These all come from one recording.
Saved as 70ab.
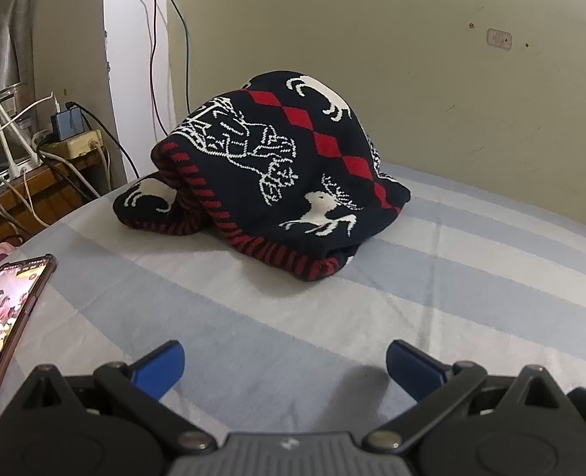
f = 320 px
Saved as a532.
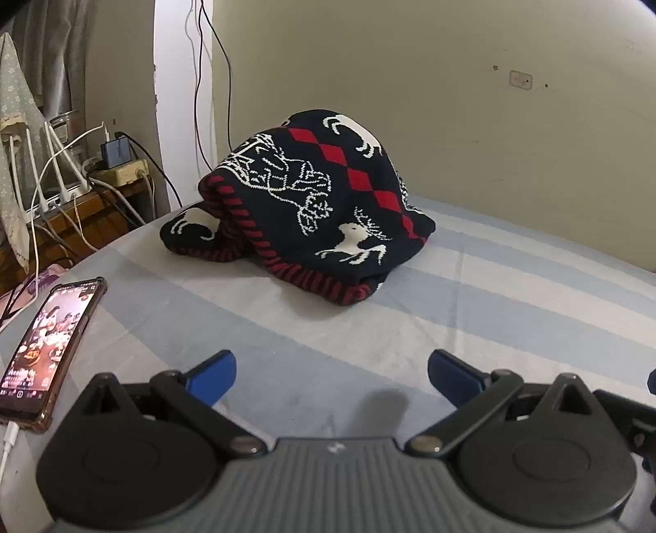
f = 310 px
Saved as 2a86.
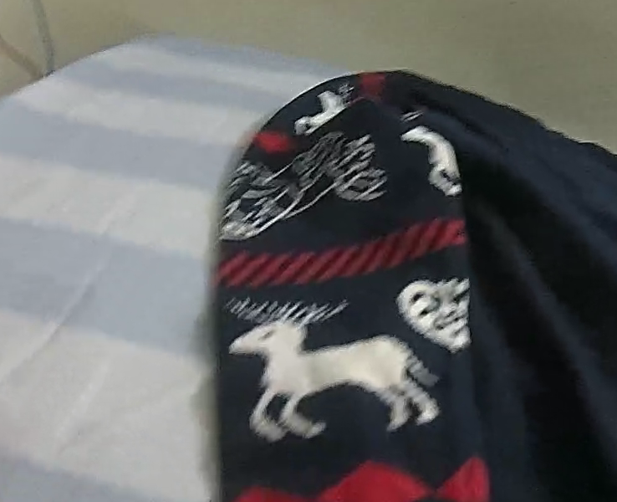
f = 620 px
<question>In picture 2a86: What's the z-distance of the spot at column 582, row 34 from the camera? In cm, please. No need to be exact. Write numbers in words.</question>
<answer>forty-nine centimetres</answer>
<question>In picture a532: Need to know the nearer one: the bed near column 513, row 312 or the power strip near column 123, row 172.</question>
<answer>the bed</answer>
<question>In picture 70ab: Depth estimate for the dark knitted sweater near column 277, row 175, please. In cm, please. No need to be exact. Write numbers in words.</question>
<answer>twenty-three centimetres</answer>
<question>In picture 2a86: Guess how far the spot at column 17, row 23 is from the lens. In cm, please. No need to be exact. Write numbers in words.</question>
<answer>fifty-two centimetres</answer>
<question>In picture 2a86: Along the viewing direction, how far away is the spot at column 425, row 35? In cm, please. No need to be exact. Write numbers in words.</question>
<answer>fifty-one centimetres</answer>
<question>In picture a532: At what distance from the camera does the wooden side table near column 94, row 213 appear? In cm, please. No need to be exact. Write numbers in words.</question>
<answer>forty centimetres</answer>
